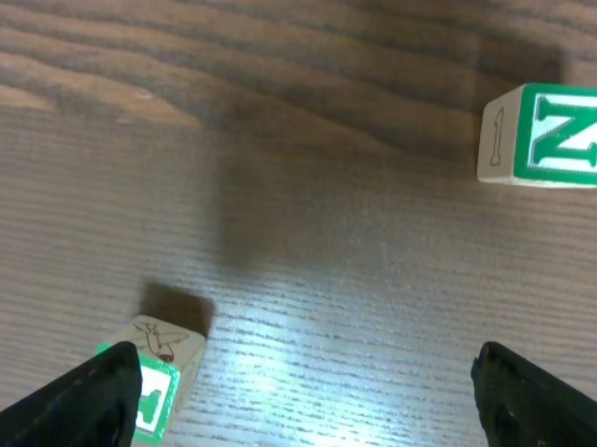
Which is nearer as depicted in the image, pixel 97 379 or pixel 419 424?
pixel 97 379

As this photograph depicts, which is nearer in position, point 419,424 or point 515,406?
point 515,406

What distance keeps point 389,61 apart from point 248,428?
0.16 meters

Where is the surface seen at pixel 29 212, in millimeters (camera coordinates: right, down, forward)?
(-109, -4, 165)

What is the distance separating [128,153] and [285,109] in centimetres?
6.4

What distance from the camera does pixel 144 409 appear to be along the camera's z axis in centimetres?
13.6

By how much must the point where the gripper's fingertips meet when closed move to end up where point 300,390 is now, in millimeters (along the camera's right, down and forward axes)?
(0, 34, 69)

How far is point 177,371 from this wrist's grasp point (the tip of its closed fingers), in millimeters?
58

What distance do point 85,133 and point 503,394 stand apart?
0.17 meters

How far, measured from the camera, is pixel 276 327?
0.16 metres

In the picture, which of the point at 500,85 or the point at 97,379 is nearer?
the point at 97,379

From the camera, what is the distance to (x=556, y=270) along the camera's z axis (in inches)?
6.03

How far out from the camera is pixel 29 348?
16.9 centimetres

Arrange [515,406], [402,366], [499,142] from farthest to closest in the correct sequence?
[402,366] > [499,142] > [515,406]

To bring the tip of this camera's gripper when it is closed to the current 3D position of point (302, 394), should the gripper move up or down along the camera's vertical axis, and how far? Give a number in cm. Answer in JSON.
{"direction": "down", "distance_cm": 3.6}

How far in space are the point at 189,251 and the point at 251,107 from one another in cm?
6.2

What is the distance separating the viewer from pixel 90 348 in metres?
0.17

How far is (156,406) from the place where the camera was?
13.5 centimetres

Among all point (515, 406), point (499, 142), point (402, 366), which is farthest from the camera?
point (402, 366)

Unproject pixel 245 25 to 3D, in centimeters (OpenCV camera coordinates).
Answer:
(-2.0, -7.5, 15.3)

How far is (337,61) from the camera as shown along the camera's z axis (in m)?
0.15

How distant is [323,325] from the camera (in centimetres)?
16.1

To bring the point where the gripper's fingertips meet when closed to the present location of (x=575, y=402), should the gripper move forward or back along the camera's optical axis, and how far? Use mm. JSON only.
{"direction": "back", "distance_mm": 31}

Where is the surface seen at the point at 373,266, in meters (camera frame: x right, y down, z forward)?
(0.029, 0.017, 0.158)

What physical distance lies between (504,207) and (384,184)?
46 mm

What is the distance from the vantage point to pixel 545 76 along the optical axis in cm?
14.8

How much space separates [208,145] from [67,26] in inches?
2.84
